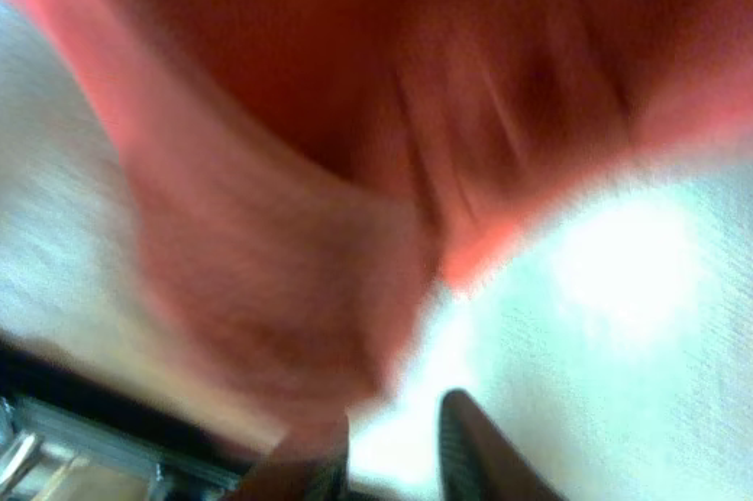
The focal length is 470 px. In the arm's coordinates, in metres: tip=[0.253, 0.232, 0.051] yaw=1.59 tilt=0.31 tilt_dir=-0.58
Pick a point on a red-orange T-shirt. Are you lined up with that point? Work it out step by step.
Red-orange T-shirt: pixel (367, 168)
Going straight down, the gripper lands at: (430, 227)
Offset right in the picture ≈ -0.019 m
Offset up in the picture ≈ 0.018 m
Picture right, in the arm's axes = (cos(yaw), sin(yaw)) = (cos(1.59), sin(1.59)) = (-0.019, 1.000)
Picture up, in the arm's axes = (-sin(yaw), cos(yaw)) = (-1.000, -0.019)
Move = offset right · picture right + offset up · picture up = -0.019 · (-0.019, 1.000) + 0.018 · (-1.000, -0.019) = (-0.018, -0.019) m
New position = tip + move = (0.253, 0.232) + (-0.018, -0.019) = (0.235, 0.213) m
Length of the move = √((-0.018)² + (-0.019)²) = 0.026 m
Lined up (within 0.02 m)? 0.026 ≥ 0.02, so no
